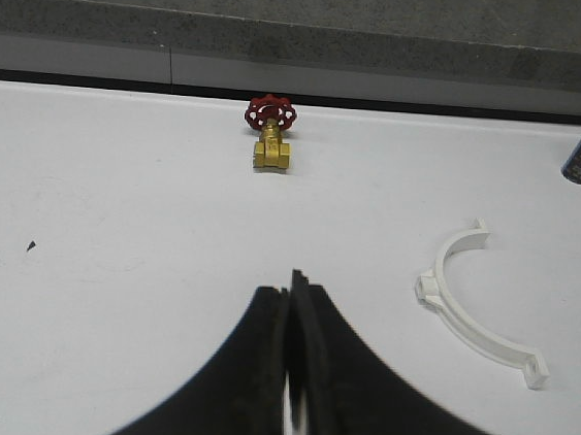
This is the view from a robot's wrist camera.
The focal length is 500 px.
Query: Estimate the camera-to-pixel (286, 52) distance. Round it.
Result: about 21 inches
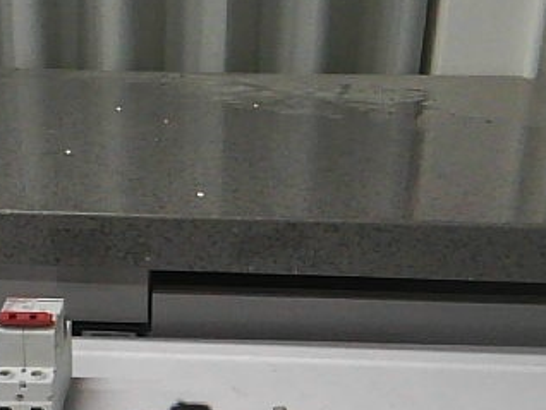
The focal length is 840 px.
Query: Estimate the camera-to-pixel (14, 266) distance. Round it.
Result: about 22 inches
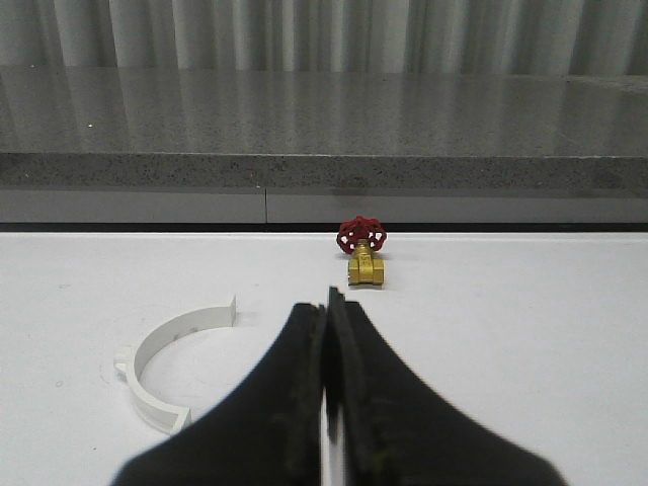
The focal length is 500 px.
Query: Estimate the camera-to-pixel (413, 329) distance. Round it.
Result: about 17 inches
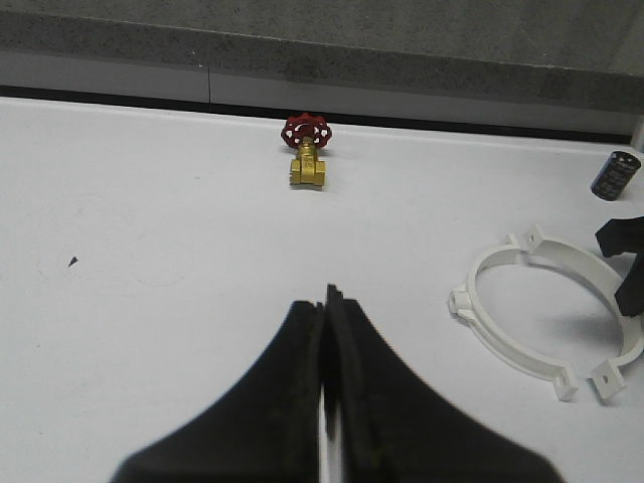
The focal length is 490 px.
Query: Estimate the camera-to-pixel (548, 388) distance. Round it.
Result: about 14 inches
